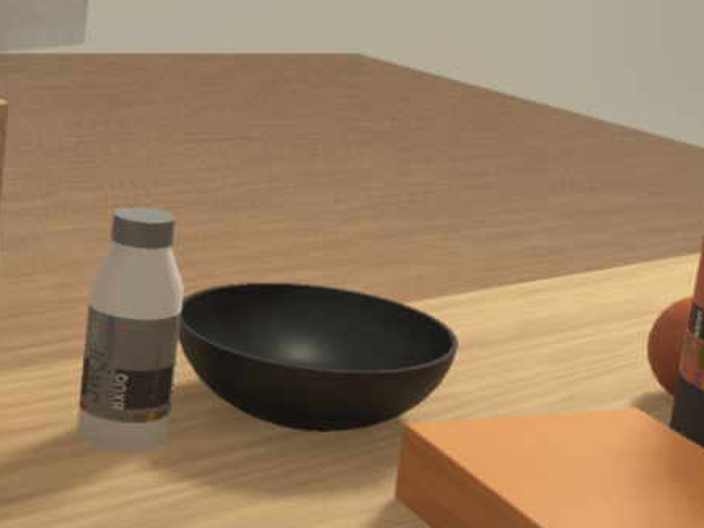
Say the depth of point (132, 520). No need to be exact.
75 cm
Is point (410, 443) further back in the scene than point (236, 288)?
no
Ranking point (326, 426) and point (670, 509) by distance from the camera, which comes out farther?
point (326, 426)
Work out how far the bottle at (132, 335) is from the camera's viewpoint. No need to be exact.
81 cm
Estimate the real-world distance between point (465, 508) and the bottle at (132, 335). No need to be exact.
19 cm
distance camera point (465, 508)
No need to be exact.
76 cm
